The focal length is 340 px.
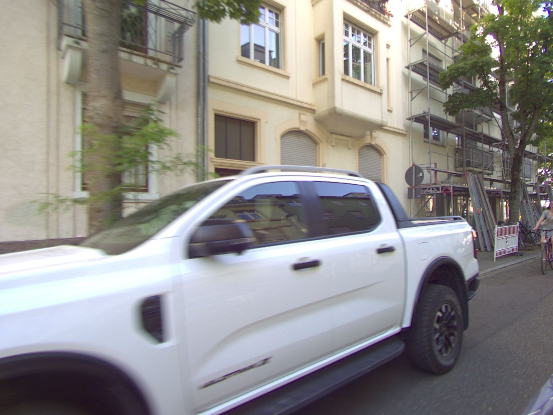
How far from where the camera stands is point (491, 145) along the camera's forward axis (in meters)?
19.2

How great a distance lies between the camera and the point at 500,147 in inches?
803

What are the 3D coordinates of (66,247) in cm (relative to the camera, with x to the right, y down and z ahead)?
(-141, 26, 236)

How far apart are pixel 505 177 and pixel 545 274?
11.8 meters

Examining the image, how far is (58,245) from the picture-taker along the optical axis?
7.88 ft

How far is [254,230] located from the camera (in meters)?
3.18

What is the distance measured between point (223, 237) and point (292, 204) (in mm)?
1256

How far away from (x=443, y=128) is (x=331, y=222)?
15544mm

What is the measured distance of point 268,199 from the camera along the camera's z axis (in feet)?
7.45

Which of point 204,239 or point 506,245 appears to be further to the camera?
point 506,245

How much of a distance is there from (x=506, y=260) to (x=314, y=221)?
417 inches

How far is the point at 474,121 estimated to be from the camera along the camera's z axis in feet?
60.0

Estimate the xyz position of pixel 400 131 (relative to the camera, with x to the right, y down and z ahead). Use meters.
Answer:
(4.91, -2.90, 13.43)

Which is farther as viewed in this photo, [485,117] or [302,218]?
[485,117]

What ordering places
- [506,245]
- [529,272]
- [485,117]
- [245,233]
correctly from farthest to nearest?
[485,117]
[506,245]
[529,272]
[245,233]

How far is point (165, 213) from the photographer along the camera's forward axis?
79.7 inches

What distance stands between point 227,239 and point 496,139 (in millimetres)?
19355

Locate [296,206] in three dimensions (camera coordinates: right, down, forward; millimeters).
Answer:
(143, -8, 2509)

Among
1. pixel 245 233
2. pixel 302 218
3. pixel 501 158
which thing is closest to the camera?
pixel 302 218

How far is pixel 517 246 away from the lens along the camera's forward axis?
42.9 ft

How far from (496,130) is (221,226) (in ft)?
71.7

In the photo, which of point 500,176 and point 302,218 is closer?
point 302,218

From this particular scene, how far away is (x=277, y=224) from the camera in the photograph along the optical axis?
282 centimetres
